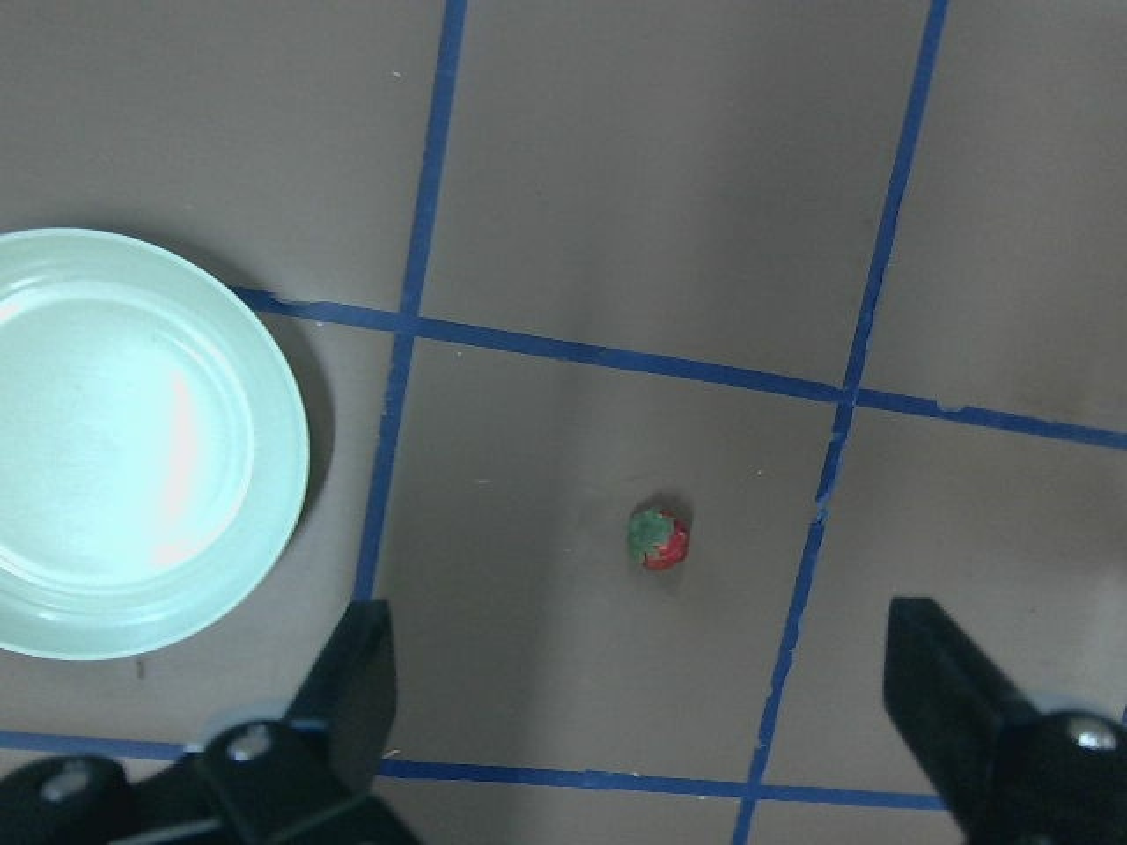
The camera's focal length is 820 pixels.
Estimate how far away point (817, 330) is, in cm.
38.8
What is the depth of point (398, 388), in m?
0.36
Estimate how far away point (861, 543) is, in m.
0.42
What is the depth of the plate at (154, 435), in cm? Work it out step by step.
Real size ≈ 17.6 cm
Edge pixels: (154, 247), (154, 648)
Apparent size = 648 - 247 = 401 px
Depth = focal length × real size / apparent size = 820 × 17.6 / 401 = 36.0 cm
